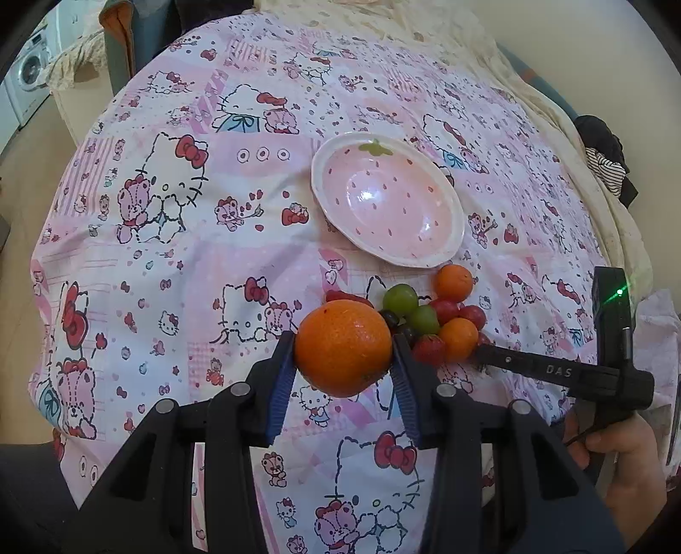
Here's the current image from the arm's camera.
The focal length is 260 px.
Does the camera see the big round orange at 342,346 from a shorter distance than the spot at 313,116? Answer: Yes
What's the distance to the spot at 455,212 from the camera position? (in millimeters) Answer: Approximately 316 millimeters
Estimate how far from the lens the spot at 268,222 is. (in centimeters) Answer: Approximately 24.2 centimeters
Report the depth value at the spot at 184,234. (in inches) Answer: Approximately 8.0 inches
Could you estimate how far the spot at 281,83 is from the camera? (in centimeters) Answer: Approximately 32.8 centimeters
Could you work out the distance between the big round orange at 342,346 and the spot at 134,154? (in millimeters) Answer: Approximately 293 millimeters
